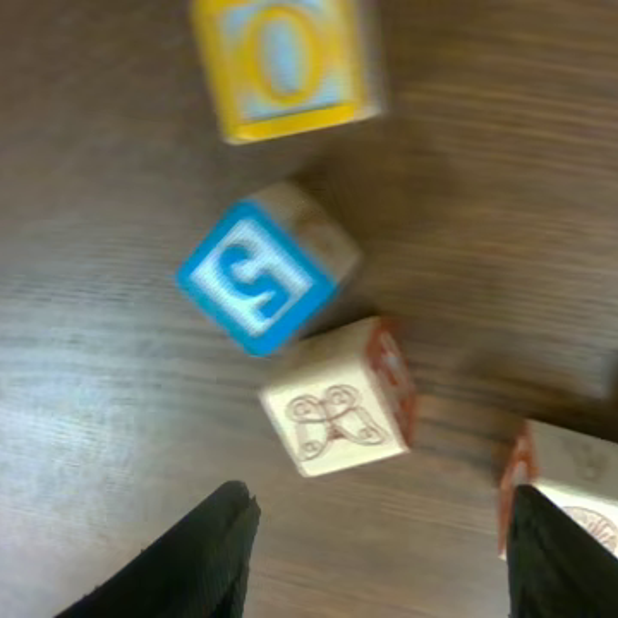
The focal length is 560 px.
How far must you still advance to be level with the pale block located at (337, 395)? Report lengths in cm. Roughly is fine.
~5 cm
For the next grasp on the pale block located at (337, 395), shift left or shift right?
Left
